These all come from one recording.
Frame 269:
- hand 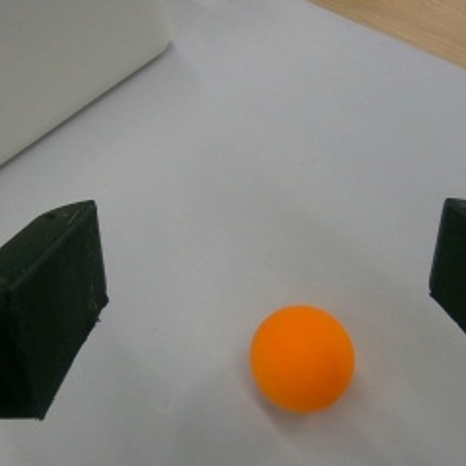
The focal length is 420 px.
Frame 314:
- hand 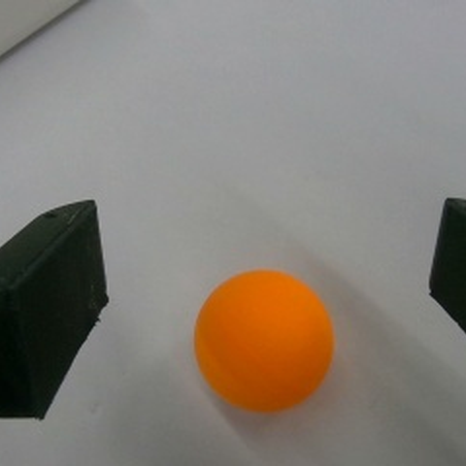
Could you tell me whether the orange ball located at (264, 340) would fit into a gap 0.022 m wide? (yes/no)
No
